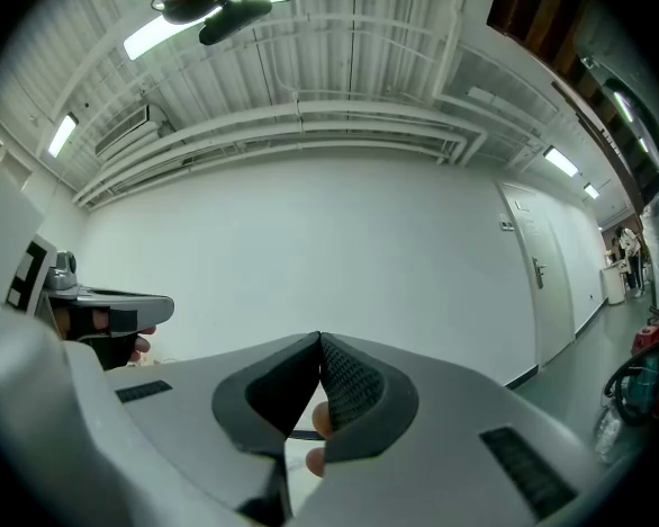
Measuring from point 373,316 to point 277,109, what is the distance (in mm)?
1660

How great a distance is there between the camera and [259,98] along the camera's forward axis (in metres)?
1.082

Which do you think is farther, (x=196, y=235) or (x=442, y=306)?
(x=196, y=235)

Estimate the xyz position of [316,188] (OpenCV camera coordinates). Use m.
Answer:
(-0.106, -0.631, 1.348)

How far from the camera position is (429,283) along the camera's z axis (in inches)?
43.81

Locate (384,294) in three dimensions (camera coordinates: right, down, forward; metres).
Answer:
(0.361, 0.206, 1.097)

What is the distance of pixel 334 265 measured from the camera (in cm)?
115.7

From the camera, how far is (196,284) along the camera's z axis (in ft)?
3.678

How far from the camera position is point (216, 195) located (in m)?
1.361

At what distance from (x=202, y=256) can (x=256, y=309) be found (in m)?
0.665

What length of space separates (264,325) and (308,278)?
42.9 centimetres

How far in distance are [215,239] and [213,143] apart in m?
0.911

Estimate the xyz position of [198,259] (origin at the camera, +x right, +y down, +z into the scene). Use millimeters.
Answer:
(-1074, -19, 1179)

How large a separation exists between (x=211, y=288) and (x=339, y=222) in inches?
42.81

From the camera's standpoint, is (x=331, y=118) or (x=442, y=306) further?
(x=331, y=118)

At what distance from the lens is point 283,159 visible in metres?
1.465

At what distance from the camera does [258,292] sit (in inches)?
43.58

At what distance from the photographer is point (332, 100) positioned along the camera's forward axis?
968mm

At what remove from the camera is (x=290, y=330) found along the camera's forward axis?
3.396 feet

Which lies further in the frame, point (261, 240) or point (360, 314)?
point (261, 240)

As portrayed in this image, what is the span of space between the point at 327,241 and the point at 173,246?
1425mm
